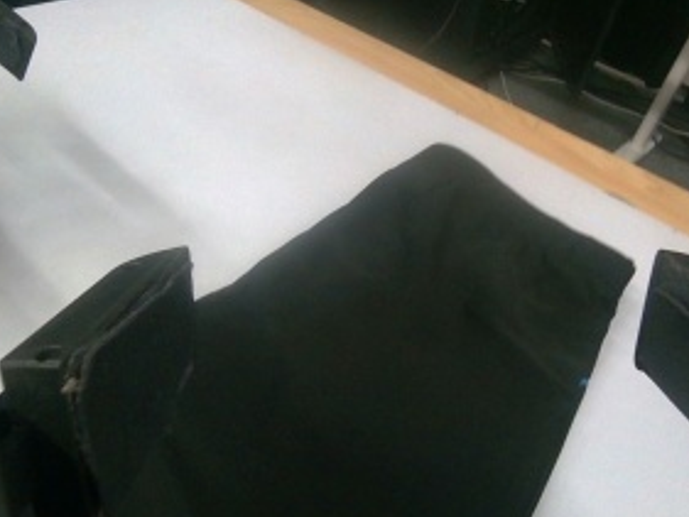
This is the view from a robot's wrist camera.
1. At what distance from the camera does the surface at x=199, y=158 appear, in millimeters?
387 mm
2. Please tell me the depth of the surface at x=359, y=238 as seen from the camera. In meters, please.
0.332 m
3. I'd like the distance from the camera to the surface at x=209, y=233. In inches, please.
13.2 in
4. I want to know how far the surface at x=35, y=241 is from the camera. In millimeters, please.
318 mm
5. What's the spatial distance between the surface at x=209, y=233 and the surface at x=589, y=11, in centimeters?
188.8 cm
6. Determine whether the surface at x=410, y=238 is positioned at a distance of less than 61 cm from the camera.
Yes
